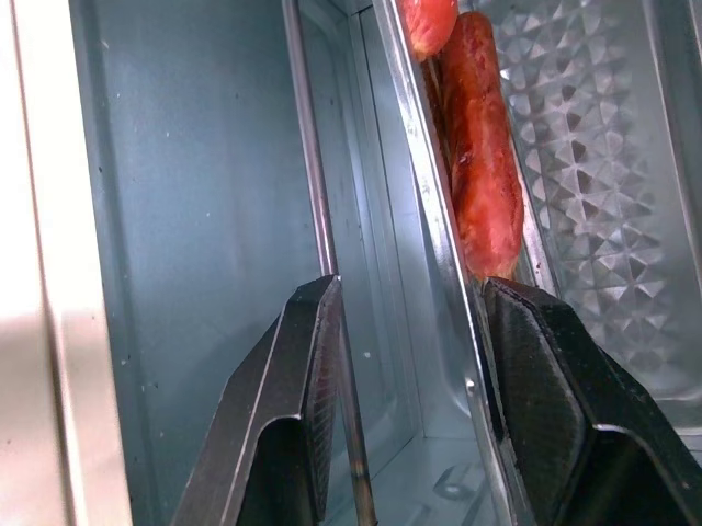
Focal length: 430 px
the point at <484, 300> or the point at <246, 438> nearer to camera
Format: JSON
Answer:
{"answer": "point at <246, 438>"}
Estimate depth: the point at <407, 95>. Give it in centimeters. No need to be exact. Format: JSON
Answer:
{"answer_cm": 10}
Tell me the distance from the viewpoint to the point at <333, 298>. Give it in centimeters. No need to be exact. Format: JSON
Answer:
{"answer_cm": 9}
